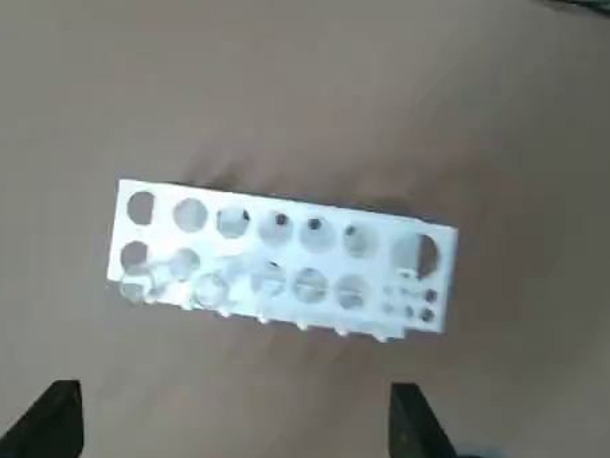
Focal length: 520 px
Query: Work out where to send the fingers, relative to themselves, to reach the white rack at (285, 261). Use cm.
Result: 1.7 cm to the right, 0.0 cm up and 18.9 cm forward
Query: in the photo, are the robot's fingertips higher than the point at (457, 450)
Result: yes
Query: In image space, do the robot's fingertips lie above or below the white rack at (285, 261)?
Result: below
